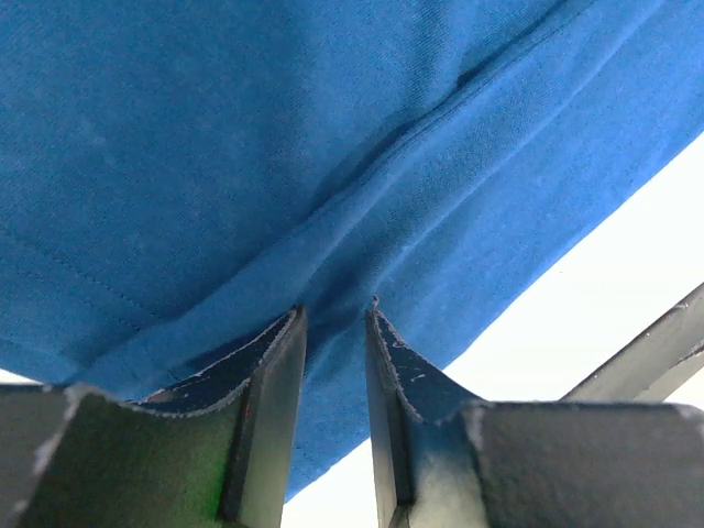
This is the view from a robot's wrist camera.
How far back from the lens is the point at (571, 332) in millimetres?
247 millimetres
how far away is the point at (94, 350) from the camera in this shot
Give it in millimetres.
128 millimetres
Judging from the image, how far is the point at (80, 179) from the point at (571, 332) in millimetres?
248 millimetres
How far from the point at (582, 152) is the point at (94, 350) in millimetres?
188 millimetres
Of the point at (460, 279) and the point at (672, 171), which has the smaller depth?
The point at (460, 279)
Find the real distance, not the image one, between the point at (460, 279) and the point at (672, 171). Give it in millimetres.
131 millimetres
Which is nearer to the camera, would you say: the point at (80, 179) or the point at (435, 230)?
The point at (80, 179)
